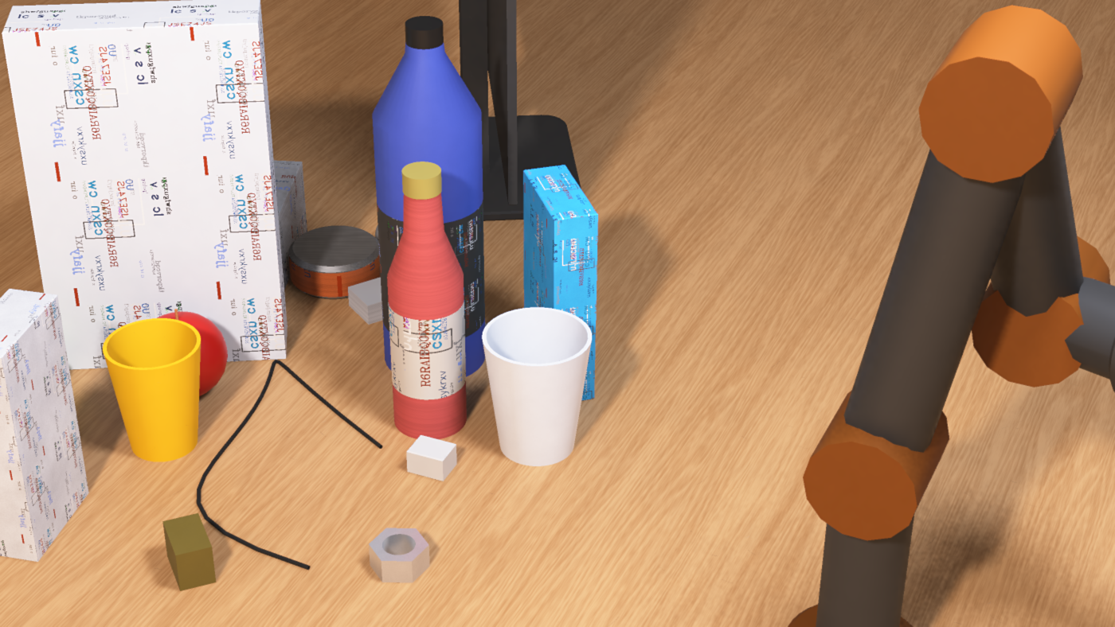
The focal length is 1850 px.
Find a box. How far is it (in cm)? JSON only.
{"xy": [150, 168], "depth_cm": 150.0}
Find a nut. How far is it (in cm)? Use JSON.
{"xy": [399, 554], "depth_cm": 138.1}
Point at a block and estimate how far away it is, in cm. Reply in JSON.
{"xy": [189, 551], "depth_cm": 133.1}
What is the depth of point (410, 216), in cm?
141.9
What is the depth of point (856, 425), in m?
1.14
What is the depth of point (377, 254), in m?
1.70
